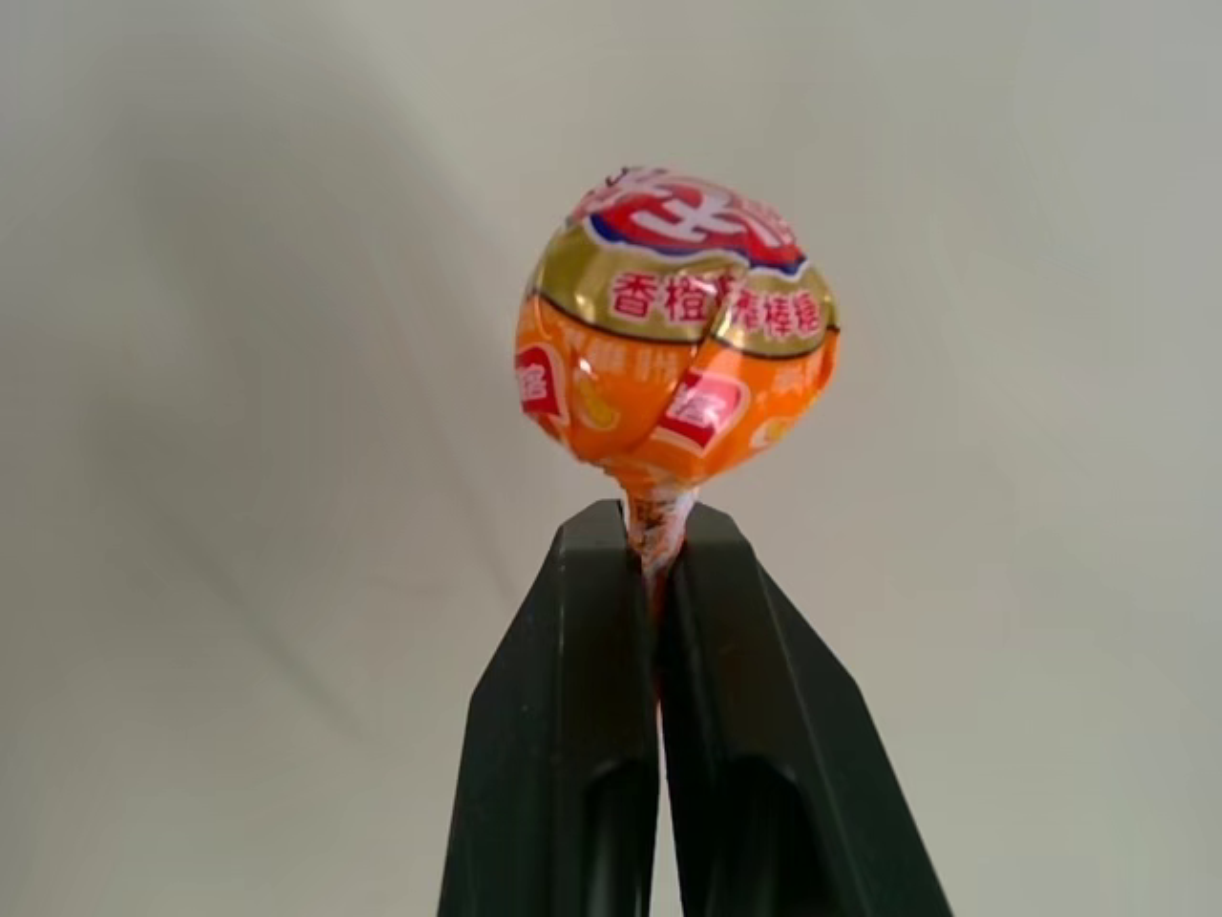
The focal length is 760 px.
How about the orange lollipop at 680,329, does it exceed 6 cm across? no
